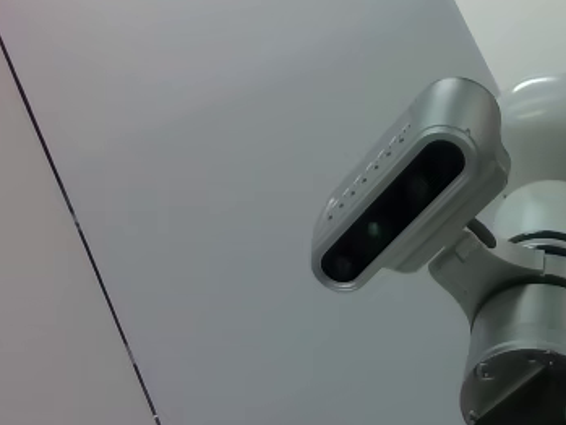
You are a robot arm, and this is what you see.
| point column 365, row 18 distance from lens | 939mm |
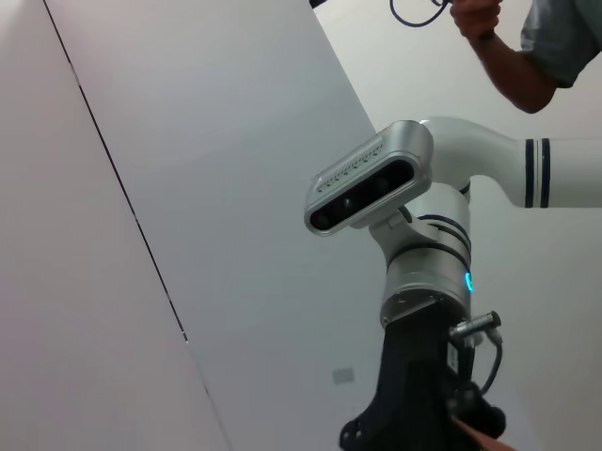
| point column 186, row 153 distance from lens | 987mm |
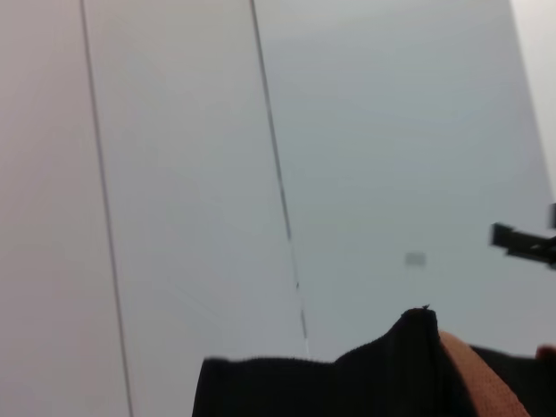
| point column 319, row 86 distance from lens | 986mm |
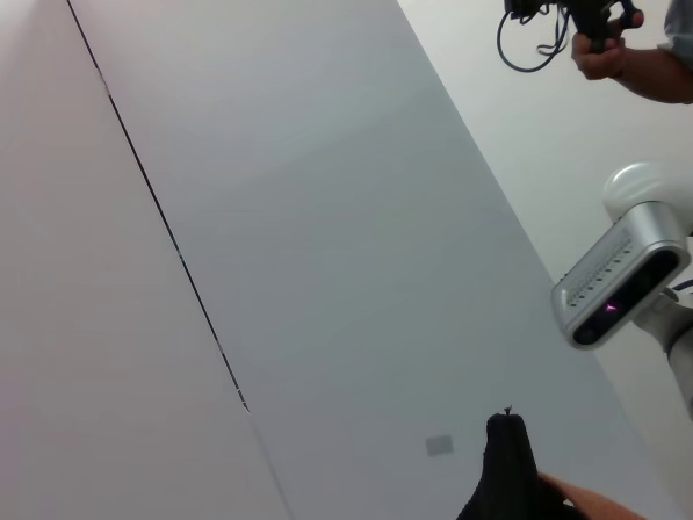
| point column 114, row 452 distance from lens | 728mm |
